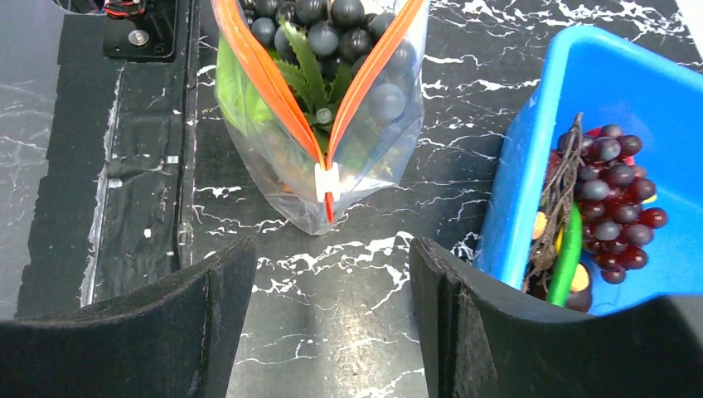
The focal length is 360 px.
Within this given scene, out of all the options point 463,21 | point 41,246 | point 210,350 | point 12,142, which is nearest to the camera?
point 210,350

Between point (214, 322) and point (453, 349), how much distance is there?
0.212ft

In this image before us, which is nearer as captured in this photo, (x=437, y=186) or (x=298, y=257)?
(x=298, y=257)

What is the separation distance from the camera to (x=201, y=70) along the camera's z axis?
38.6 centimetres

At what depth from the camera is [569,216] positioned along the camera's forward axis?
0.322m

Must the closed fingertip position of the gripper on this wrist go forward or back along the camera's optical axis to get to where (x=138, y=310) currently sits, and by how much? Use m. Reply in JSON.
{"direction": "back", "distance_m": 0.078}

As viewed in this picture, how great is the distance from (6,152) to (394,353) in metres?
0.402

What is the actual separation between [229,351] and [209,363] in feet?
0.061

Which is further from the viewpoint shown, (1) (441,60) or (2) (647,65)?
(1) (441,60)

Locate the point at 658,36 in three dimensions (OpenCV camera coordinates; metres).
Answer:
(0.450, -0.243, 0.522)

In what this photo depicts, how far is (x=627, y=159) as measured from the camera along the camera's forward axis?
34.9 cm

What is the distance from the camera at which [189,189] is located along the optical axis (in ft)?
1.138

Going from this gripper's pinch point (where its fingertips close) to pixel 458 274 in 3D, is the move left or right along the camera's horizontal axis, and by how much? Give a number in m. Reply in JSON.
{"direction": "right", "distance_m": 0.037}

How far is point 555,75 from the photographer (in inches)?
11.63

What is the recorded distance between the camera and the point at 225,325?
110 millimetres

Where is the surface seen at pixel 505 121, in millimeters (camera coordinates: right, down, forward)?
(184, -98, 431)

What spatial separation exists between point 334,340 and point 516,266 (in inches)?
6.82

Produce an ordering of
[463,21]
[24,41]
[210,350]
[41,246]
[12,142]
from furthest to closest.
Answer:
[463,21], [24,41], [12,142], [41,246], [210,350]

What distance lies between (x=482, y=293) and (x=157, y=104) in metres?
0.389

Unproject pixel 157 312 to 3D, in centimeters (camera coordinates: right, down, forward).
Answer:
(-4.0, 2.2, 7.3)

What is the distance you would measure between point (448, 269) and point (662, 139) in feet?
1.373

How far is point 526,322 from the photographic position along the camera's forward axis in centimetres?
5.6

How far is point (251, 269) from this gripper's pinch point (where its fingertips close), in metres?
0.034

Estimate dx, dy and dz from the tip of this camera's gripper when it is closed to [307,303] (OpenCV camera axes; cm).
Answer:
(-3.3, 7.5, 18.1)

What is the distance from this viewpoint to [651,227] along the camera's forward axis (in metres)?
0.330

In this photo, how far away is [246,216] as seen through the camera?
13.61 inches

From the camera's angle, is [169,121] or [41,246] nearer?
[41,246]
